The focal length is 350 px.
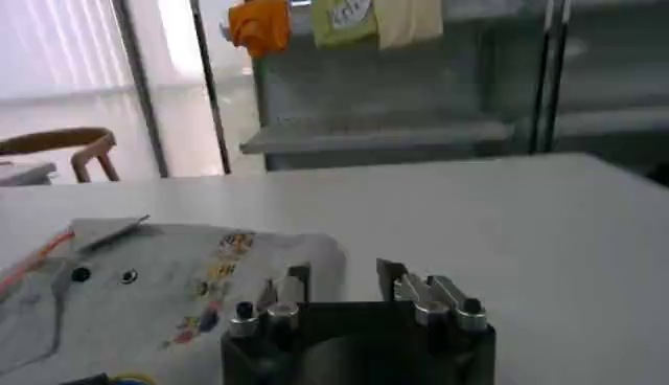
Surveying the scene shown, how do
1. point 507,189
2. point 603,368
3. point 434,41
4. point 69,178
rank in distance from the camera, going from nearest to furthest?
point 603,368
point 507,189
point 434,41
point 69,178

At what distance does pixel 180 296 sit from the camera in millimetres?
293

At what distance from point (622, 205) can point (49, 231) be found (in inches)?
28.79

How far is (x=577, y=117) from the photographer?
3.720ft

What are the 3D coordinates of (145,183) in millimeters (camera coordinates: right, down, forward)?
(-356, -29, 635)

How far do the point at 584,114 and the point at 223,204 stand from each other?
4.071 feet

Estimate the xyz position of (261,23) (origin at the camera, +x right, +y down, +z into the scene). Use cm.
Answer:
(-23.0, -52.5, 103.0)

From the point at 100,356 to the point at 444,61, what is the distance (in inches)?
56.74

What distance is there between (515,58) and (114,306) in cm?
142.3

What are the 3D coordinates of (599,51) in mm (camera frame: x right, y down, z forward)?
(1007, -568, 1321)

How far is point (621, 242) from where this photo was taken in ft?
1.082

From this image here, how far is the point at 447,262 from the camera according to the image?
1.061 feet

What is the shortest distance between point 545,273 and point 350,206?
0.240 meters

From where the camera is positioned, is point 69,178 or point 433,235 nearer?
point 433,235

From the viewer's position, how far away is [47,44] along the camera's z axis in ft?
5.776

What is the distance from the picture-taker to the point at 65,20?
5.603 feet

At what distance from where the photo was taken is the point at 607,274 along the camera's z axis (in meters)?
0.286

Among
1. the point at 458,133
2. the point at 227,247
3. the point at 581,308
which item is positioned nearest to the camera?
the point at 581,308

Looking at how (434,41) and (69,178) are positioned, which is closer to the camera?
(434,41)

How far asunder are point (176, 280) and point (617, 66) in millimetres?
1711

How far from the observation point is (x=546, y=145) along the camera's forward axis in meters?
1.001

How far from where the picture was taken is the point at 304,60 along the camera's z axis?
4.673ft

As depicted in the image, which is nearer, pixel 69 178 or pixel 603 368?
pixel 603 368
